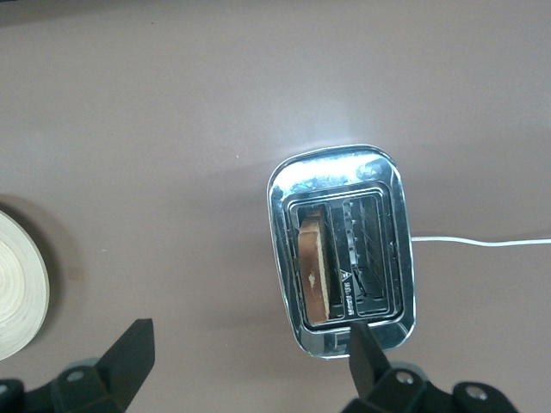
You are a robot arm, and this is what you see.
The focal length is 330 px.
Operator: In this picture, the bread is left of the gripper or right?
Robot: right
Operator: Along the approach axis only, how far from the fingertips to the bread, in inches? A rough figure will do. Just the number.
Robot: 7
